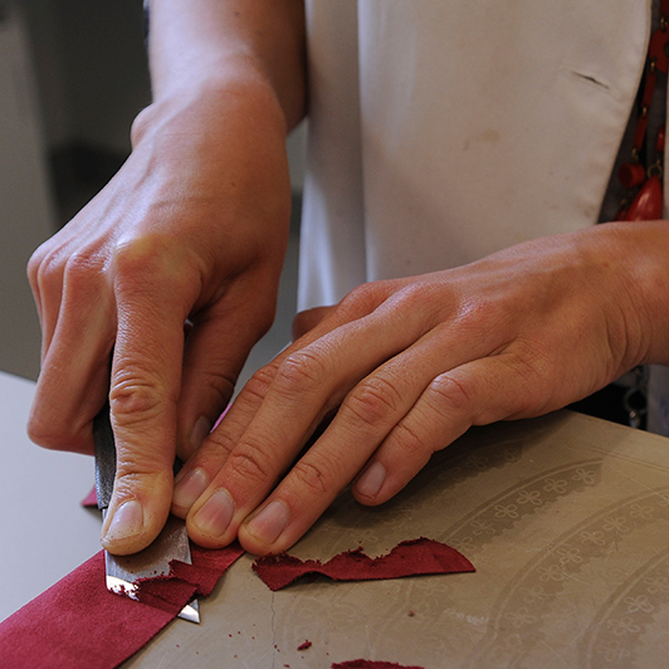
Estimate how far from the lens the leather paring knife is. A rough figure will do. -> Approximately 37 cm
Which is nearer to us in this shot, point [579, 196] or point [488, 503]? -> Point [488, 503]
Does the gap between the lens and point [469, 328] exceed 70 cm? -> No
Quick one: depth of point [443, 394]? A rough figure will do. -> Approximately 39 cm
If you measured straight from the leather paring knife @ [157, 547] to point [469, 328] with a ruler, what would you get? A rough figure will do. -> Approximately 13 cm
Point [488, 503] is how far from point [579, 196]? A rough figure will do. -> Approximately 16 cm
